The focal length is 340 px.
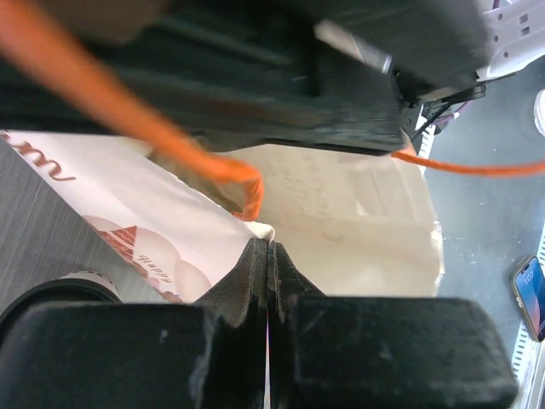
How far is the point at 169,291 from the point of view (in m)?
0.204

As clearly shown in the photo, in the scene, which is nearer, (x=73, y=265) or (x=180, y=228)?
(x=180, y=228)

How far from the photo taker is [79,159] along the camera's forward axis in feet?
0.497

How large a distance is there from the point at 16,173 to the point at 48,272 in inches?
3.90

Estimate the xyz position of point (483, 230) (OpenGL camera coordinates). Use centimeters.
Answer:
(36.7, -4.2, -57.8)

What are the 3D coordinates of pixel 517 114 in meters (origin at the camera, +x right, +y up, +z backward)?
(0.454, 0.171, -0.615)

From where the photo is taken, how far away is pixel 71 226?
33.2 cm

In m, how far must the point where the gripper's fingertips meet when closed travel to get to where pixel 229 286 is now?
0.058

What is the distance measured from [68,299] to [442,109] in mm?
538

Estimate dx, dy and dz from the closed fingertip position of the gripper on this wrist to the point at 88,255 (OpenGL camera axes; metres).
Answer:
(-0.185, -0.032, -0.190)

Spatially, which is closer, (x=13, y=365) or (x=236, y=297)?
(x=13, y=365)

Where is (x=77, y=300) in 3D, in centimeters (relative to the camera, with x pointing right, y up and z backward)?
(-13.7, -6.6, -23.2)

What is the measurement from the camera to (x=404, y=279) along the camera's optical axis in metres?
0.212

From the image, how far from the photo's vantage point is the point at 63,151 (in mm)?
149

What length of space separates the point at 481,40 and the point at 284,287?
0.230 ft

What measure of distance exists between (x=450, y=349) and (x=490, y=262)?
0.674 m

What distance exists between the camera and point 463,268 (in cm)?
55.9

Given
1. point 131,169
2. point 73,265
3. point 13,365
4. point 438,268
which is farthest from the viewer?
point 73,265

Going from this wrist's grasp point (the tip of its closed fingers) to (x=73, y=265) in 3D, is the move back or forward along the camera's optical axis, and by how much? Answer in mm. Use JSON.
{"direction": "forward", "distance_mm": 185}

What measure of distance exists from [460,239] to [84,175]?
0.570m

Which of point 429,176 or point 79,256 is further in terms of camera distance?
point 429,176

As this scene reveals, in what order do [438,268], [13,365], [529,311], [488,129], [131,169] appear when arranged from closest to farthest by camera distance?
[13,365]
[131,169]
[438,268]
[488,129]
[529,311]

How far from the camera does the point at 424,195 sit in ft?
0.667

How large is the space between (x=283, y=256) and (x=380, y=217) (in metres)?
0.123

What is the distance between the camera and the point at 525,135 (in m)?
0.627

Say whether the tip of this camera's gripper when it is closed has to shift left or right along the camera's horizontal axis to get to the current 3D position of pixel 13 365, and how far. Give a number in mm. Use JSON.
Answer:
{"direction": "left", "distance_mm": 21}

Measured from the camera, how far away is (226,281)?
0.314 feet
